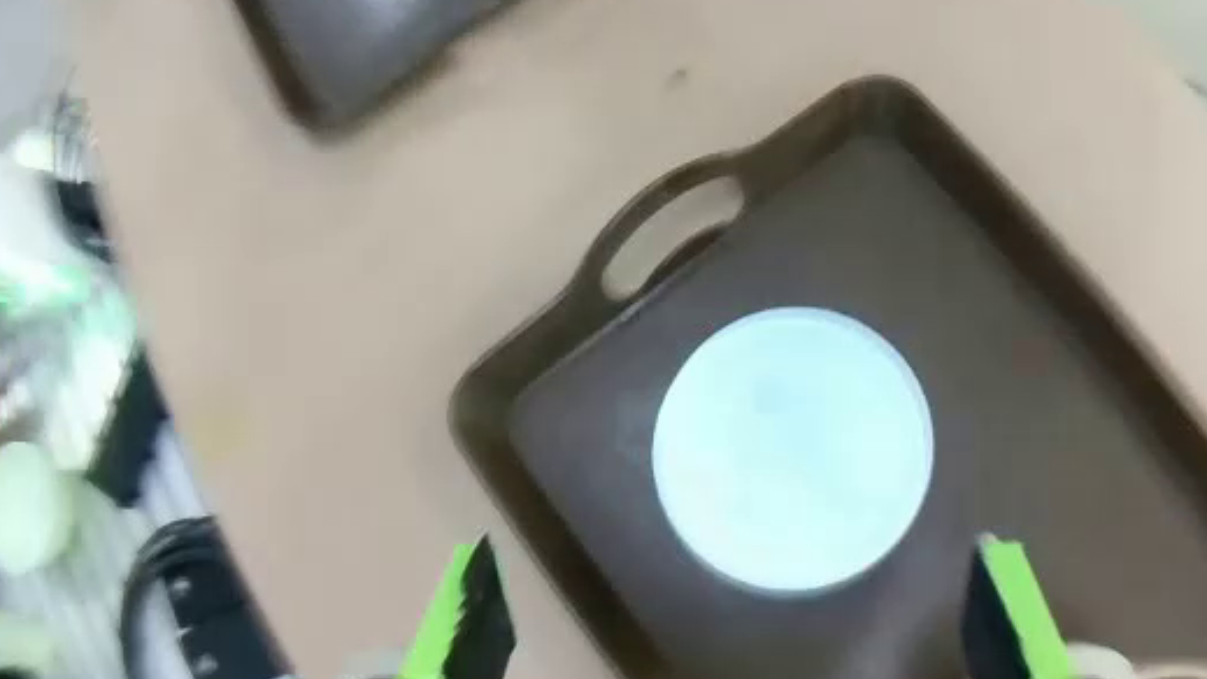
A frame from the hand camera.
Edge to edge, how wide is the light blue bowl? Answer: From the image, the width of the light blue bowl is estimated at 116 mm.
